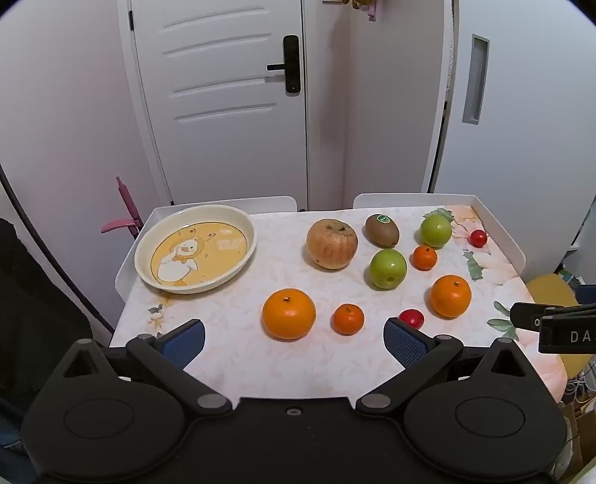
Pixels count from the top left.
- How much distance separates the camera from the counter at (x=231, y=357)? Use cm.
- 30.7cm
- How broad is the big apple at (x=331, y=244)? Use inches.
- 2.8in
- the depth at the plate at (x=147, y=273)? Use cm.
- 38.6cm
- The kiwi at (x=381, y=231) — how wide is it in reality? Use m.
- 0.062m
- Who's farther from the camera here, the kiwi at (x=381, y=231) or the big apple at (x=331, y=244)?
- the kiwi
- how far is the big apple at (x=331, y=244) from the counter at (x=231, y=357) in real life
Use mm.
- 191mm
